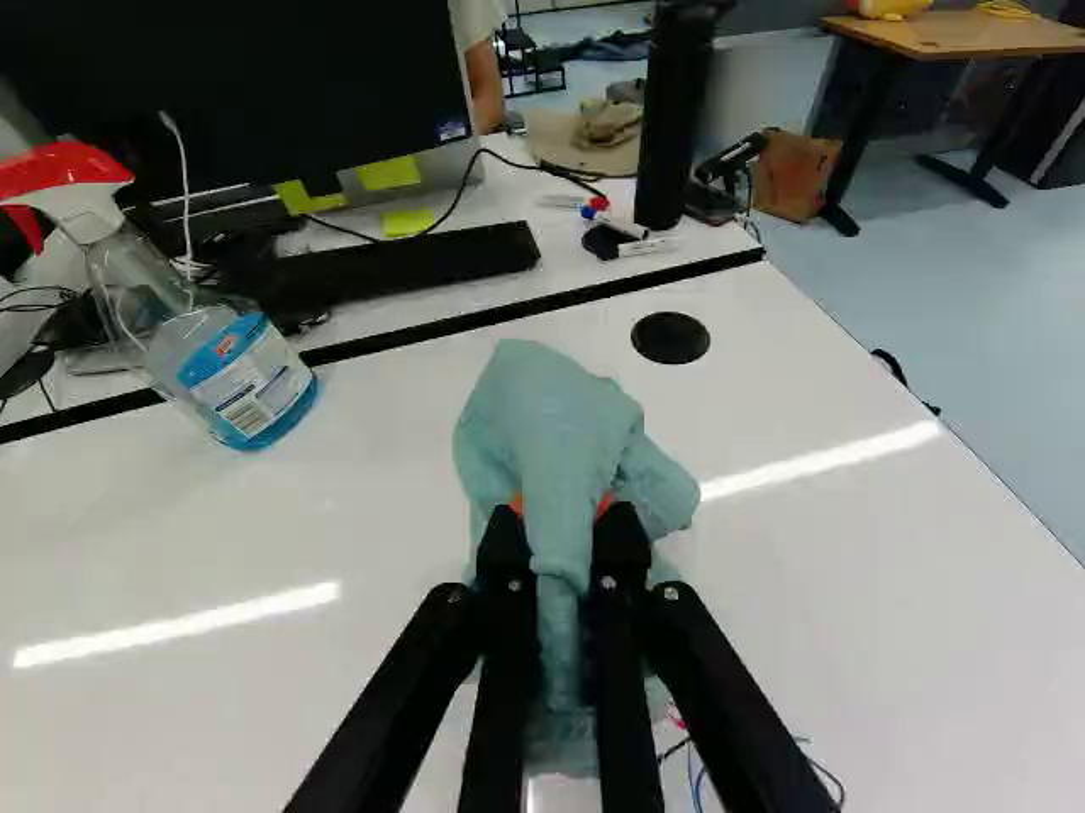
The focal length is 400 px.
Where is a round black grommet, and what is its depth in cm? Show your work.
Position in the image: (668, 337)
Edge pixels: (631, 337), (709, 337)
Size in pixels = 709 − 631 = 78 px
Real size ≈ 8.9 cm
Depth = focal length × real size / size in pixels = 400 × 8.9 / 78 = 45.6 cm
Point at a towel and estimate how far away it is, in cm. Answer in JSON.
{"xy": [548, 432], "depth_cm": 16.5}
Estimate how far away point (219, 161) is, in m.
0.44
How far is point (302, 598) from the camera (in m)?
0.32
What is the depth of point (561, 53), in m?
3.83
